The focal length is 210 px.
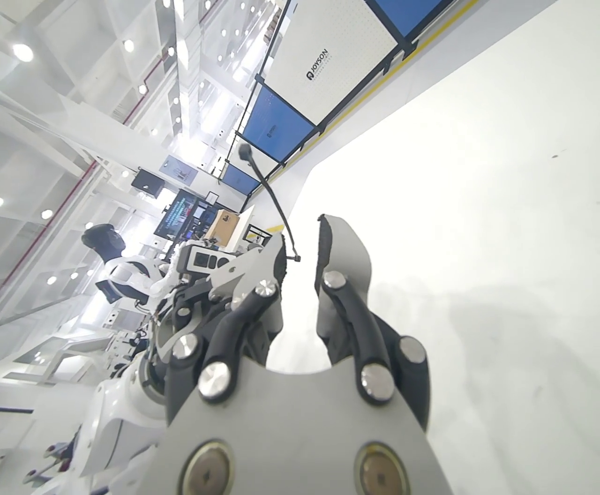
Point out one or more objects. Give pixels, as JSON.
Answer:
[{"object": "zip tie", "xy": [273, 196]}]

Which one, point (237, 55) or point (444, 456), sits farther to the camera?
point (237, 55)

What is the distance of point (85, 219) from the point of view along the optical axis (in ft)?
13.60

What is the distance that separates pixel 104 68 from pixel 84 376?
497.5 centimetres

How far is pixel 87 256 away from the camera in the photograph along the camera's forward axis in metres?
4.21

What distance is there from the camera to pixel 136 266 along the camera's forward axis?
48.13 inches

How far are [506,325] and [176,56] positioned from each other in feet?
20.03

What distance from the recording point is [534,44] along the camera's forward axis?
0.23 meters

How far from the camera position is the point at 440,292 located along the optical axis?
0.660ft

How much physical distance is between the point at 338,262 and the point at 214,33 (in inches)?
242.84

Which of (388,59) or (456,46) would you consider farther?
(388,59)

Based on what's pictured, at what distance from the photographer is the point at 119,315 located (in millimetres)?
3719

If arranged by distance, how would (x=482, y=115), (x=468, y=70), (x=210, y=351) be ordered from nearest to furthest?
1. (x=210, y=351)
2. (x=482, y=115)
3. (x=468, y=70)

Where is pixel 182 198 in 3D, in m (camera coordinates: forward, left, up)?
(3.873, 2.473, 0.636)

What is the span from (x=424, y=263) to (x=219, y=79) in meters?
6.06

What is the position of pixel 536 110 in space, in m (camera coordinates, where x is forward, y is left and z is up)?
(0.200, -0.213, 0.117)

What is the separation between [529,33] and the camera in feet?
0.78

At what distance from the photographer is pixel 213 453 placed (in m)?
0.05
